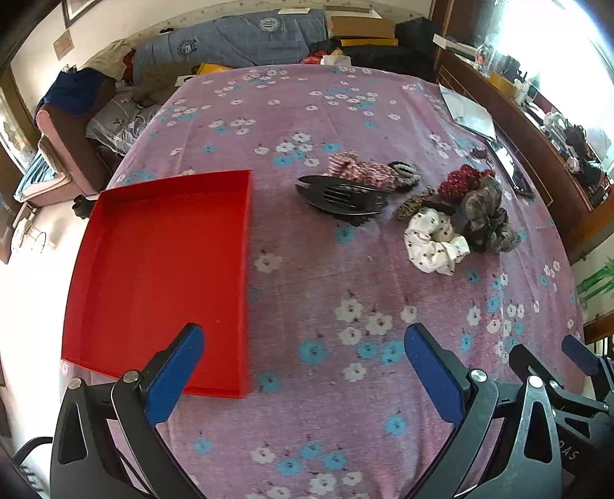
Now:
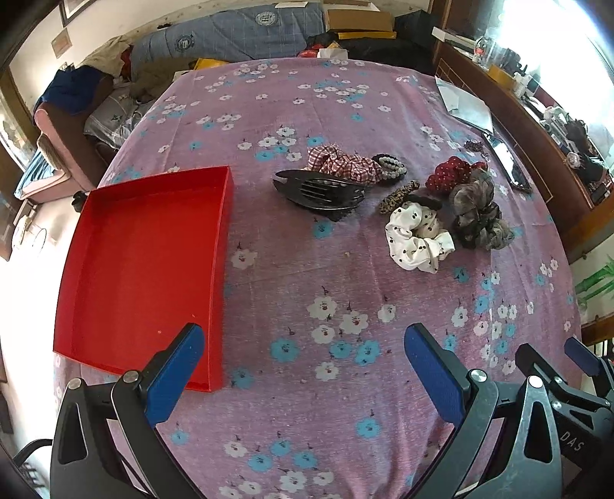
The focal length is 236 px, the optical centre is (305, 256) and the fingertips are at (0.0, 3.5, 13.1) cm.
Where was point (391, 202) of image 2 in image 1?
[409, 207]
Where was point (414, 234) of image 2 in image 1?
[431, 238]
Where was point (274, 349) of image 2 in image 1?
[302, 352]
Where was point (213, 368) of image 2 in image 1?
[243, 374]
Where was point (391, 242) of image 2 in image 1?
[410, 246]
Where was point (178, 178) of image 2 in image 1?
[195, 180]
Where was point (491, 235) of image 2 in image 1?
[500, 238]
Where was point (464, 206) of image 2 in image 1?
[475, 212]
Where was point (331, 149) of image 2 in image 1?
[351, 156]
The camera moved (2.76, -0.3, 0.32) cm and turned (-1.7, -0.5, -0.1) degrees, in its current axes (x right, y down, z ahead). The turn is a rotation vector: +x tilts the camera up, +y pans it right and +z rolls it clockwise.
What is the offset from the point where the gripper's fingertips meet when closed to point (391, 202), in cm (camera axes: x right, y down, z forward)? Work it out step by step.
In image 1: (409, 207)
Lens distortion: too large to triangulate
Depth ≈ 23.5 cm
Right of the camera ≈ 9.1 cm
Down from the camera ≈ -5.8 cm
From the fingertips = (right, down, depth) - fingertips = (9.1, -5.8, 23.5) - (0.0, 3.5, 13.1) = (9.1, -9.3, 10.4) cm
Would the fingertips close on that exact spot? no
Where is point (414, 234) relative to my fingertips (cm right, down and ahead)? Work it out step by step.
In image 1: (431, 238)
Lens distortion: too large to triangulate
Depth ≈ 23.8 cm
Right of the camera ≈ 11.9 cm
Down from the camera ≈ -2.4 cm
From the fingertips = (right, down, depth) - fingertips = (11.9, -2.4, 23.8) - (0.0, 3.5, 13.1) = (11.9, -5.9, 10.7) cm
Would the fingertips close on that exact spot? no
